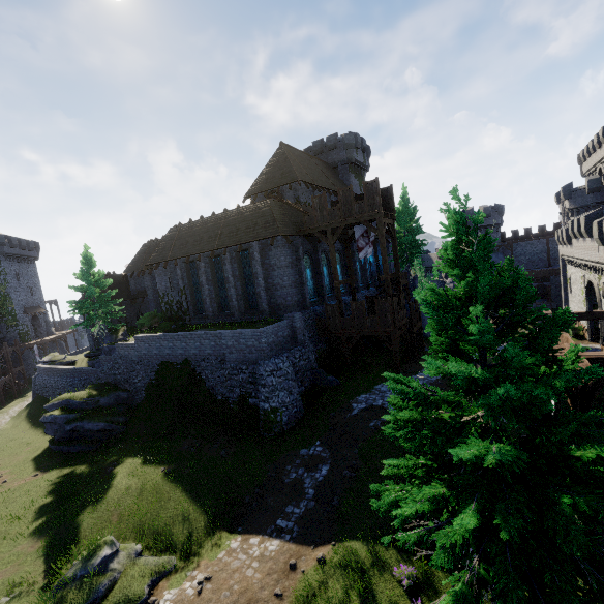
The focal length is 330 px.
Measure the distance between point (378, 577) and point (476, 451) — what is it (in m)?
8.08

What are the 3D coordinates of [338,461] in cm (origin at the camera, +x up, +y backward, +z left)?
(-760, -1560, -175)

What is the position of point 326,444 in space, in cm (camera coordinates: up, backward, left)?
(-738, -1705, -127)

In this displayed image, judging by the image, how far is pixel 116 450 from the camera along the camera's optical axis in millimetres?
23601

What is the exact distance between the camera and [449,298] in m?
6.80

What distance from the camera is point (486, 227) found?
5650cm

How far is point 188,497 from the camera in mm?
16465

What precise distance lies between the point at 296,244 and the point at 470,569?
2211cm

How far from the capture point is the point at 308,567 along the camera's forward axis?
38.6 ft

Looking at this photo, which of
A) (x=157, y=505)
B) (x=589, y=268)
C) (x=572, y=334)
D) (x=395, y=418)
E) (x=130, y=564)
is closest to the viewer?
(x=395, y=418)

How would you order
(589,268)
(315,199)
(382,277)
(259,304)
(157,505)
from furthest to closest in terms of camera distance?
(589,268)
(259,304)
(315,199)
(382,277)
(157,505)

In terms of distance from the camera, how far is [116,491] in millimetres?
18181

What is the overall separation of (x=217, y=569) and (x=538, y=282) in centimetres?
5662

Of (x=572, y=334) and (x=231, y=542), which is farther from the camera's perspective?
(x=572, y=334)

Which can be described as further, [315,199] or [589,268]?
[589,268]

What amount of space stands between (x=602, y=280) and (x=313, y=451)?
27841mm

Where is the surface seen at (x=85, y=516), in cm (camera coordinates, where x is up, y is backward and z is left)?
(-1091, -1698, 1101)

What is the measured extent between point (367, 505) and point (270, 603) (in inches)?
182

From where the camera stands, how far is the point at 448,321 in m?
6.65

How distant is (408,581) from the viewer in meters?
9.93

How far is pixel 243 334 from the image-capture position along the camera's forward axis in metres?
21.2

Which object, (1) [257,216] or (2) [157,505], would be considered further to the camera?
(1) [257,216]

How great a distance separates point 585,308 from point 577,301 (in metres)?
4.53
